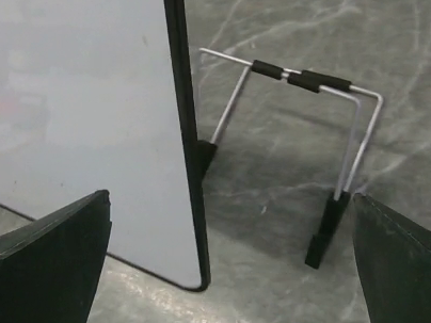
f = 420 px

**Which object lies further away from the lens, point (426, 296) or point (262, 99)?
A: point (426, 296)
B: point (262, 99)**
B

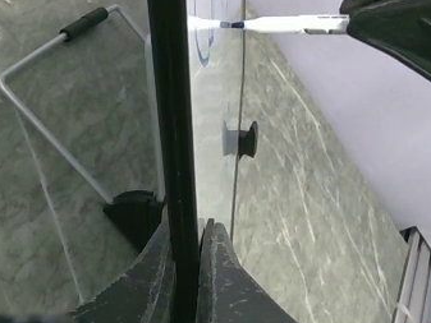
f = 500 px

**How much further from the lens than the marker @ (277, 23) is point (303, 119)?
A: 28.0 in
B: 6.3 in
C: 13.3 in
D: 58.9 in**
C

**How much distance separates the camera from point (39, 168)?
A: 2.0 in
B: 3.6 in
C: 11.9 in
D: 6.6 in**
C

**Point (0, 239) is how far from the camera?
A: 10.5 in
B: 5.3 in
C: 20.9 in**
A

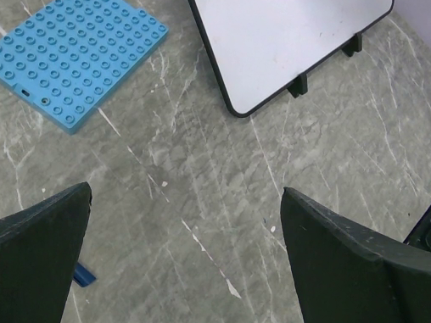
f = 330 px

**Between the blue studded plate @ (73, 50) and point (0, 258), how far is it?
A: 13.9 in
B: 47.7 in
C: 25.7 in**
A

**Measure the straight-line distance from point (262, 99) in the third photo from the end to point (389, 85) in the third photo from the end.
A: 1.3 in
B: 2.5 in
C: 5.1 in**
C

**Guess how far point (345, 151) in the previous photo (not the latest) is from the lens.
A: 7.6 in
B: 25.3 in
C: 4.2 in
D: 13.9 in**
B

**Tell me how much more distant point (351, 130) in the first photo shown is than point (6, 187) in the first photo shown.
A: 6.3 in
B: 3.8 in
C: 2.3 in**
C

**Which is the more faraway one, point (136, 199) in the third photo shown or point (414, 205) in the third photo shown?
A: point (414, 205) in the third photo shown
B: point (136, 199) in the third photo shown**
A

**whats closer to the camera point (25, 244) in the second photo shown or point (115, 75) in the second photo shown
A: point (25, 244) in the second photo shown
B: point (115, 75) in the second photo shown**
A

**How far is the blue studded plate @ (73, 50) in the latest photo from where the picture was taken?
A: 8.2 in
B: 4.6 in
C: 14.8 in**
C

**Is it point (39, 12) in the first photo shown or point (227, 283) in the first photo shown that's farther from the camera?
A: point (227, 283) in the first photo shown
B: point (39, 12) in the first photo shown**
A

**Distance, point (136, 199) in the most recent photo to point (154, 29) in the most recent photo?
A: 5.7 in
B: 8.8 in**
B

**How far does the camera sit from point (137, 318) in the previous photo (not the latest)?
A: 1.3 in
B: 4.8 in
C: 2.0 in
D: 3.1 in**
D

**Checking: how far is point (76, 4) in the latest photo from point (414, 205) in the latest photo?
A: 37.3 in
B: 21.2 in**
B

